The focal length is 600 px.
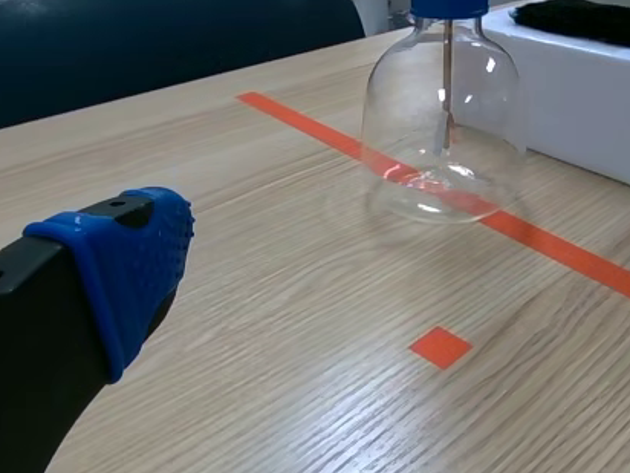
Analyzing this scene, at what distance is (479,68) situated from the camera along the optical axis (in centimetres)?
29.5

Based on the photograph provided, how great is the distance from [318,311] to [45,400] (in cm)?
19.9

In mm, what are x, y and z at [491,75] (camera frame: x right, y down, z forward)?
(90, -82, 296)

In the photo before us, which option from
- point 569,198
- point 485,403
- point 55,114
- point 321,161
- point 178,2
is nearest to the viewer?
point 485,403

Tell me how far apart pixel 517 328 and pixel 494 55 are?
0.457 ft

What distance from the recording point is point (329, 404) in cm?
23.2

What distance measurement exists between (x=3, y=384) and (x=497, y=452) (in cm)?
17.7

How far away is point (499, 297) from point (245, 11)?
46.8cm

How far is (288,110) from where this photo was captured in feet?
1.609

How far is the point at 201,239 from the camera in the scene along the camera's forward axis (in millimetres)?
336

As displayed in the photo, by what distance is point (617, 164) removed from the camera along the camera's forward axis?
35.8 cm

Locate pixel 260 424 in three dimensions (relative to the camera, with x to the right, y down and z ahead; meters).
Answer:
(-0.020, 0.069, 0.226)

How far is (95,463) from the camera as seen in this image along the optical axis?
0.218 metres

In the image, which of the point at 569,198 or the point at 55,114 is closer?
the point at 569,198

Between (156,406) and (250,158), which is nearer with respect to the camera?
(156,406)

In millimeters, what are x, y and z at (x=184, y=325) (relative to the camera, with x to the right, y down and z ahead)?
(-58, 39, 276)

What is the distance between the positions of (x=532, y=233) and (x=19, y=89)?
0.431m

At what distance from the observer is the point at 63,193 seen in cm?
38.7

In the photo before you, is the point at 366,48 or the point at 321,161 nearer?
the point at 321,161

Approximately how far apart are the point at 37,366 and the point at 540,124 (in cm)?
37.5

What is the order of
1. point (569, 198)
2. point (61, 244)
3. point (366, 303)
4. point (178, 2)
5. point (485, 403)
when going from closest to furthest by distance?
point (61, 244), point (485, 403), point (366, 303), point (569, 198), point (178, 2)

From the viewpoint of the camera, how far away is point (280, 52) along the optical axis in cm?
64.0

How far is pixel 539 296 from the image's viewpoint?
277 mm
